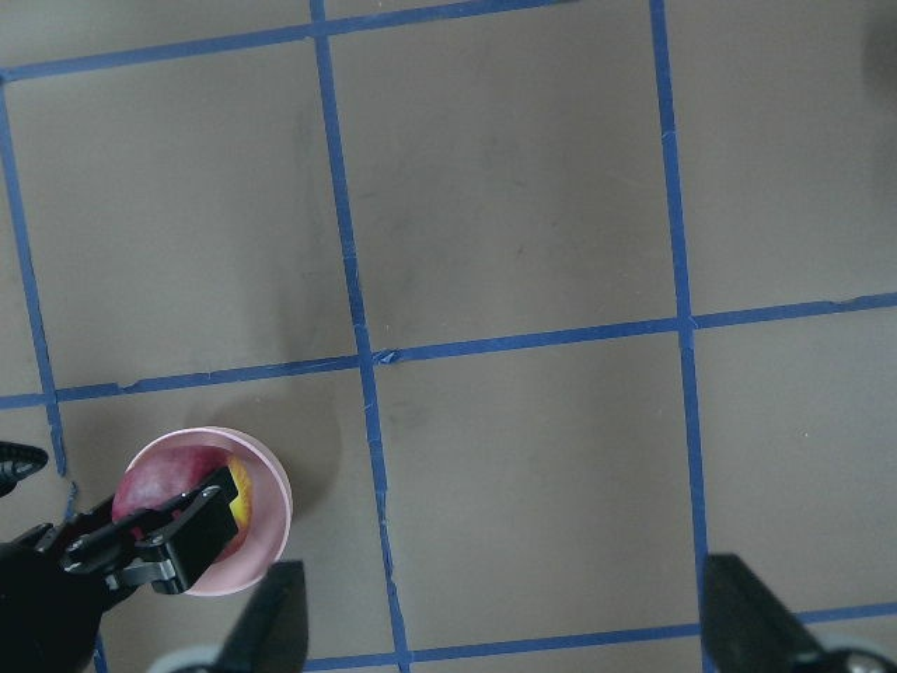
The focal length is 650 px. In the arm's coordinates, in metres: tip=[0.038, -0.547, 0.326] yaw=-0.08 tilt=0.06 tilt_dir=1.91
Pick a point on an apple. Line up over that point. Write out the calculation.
Apple: at (166, 473)
Going straight down, the gripper lands at: (482, 394)
Offset right in the image ≈ -0.207 m
Offset up in the image ≈ -0.038 m
Image right, in the arm's axes = (cos(yaw), sin(yaw)) = (cos(-0.08), sin(-0.08)) = (0.997, -0.080)
Image up, in the arm's axes = (-sin(yaw), cos(yaw)) = (0.080, 0.997)
Move = offset right × image right + offset up × image up = -0.207 × (0.997, -0.080) + (-0.038) × (0.080, 0.997) = (-0.209, -0.021) m
New position = tip + move = (0.038, -0.547) + (-0.209, -0.021) = (-0.171, -0.568) m
Distance to move = √((-0.209)² + (-0.021)²) = 0.210 m
Lined up before the move (within 0.02 m)? 0.210 ≥ 0.02, so no
